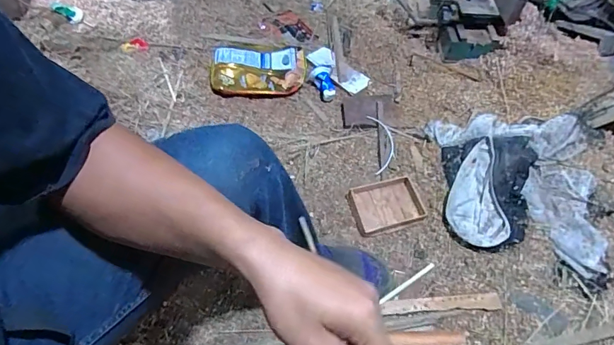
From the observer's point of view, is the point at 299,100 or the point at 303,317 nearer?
the point at 303,317

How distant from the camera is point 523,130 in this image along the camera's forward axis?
3.288 ft

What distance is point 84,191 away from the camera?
373 millimetres

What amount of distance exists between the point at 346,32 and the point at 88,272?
116.1 centimetres

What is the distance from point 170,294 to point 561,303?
83.0cm

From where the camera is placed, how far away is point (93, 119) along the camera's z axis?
38.7cm

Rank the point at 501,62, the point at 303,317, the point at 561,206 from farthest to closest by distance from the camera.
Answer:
the point at 501,62 > the point at 561,206 > the point at 303,317

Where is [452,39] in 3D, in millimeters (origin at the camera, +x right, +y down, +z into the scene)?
(424, -389, 1223)

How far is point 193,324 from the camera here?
0.861 m

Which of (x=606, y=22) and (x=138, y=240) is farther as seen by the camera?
(x=606, y=22)

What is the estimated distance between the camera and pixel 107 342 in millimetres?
485

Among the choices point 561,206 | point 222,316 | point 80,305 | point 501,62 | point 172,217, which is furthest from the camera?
point 501,62

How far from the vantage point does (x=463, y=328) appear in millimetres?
868

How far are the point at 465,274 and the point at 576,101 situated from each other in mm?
613

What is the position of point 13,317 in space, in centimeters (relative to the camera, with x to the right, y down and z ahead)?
(-30.6, 15.0, 43.6)

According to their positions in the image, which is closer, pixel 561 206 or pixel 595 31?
pixel 561 206

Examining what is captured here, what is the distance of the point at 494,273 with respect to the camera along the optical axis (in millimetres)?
929

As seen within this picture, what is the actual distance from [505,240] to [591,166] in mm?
369

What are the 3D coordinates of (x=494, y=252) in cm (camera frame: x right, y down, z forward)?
(42.2, 17.9, 94.6)

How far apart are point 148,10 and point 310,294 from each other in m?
1.424

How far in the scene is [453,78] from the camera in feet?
4.092

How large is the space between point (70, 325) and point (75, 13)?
1.234 meters

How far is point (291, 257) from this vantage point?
13.21 inches
